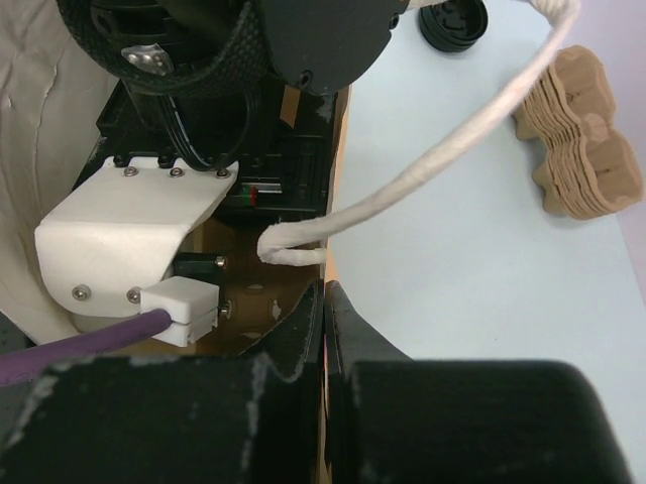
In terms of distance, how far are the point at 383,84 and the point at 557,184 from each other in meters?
0.251

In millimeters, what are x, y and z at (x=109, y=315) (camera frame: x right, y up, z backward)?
(-77, -25, -139)

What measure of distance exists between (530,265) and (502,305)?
2.92 inches

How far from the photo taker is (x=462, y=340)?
44.8cm

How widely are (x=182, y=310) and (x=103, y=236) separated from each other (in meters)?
0.041

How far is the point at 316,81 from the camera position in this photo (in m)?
0.106

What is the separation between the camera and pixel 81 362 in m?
0.034

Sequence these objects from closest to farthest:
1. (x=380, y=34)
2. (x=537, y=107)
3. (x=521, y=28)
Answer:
1. (x=380, y=34)
2. (x=537, y=107)
3. (x=521, y=28)

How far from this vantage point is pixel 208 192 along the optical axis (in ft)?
0.518

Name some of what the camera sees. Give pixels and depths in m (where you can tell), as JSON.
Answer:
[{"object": "black lid", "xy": [453, 22], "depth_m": 0.531}, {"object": "white rope handle", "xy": [404, 193]}]

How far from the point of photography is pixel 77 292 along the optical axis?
13.7 centimetres

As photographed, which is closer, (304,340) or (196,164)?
(304,340)

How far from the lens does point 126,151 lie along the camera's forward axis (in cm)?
17.4

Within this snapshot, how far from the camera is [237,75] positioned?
9.7 centimetres

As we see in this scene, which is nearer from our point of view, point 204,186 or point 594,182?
point 204,186

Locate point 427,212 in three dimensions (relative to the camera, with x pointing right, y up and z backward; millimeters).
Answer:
(119, 39, -471)

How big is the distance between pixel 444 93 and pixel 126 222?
486 millimetres

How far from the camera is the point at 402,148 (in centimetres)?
47.8
